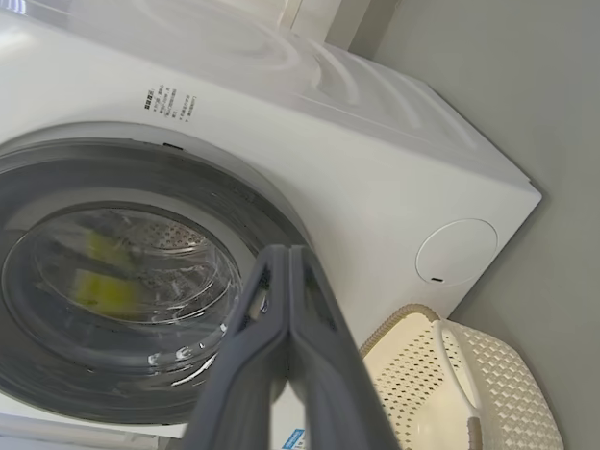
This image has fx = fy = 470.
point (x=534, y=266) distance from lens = 58.1 cm
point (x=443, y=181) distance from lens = 52.6 cm
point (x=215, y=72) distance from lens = 44.4 cm
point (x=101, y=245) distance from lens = 55.7 cm
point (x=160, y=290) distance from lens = 62.3 cm
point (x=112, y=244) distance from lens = 55.8 cm
